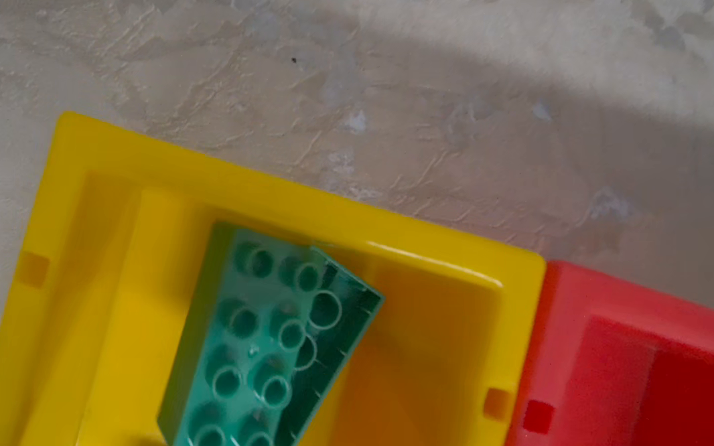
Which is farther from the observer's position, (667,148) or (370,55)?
(667,148)

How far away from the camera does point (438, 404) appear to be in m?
0.127

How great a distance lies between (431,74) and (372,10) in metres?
0.034

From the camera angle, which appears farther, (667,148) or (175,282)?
(667,148)

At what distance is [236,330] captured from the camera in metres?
0.124

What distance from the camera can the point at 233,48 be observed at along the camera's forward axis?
175 mm

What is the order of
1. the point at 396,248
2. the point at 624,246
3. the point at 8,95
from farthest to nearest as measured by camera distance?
the point at 624,246 → the point at 8,95 → the point at 396,248

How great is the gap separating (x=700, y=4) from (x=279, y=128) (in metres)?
0.182

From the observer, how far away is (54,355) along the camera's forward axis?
0.099m

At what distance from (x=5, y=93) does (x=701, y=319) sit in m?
0.224

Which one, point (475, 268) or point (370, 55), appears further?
point (370, 55)

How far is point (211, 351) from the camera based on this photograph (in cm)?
12.3

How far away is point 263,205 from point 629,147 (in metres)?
0.181

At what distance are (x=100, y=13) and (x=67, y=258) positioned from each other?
11.5 cm

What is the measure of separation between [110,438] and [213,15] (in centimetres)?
16.3

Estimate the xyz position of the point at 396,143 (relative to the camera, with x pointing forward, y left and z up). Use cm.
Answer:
(19.6, -1.4, 3.0)

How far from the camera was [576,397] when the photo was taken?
0.708 ft

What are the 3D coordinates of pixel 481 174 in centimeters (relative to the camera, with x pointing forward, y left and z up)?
(20.7, -4.7, 1.9)

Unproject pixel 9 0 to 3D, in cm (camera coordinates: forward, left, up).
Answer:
(14.7, 13.4, 8.3)

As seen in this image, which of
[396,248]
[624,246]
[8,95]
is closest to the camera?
[396,248]

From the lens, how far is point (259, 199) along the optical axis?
0.101 meters

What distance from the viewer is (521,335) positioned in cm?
12.1

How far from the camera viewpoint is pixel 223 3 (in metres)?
0.174
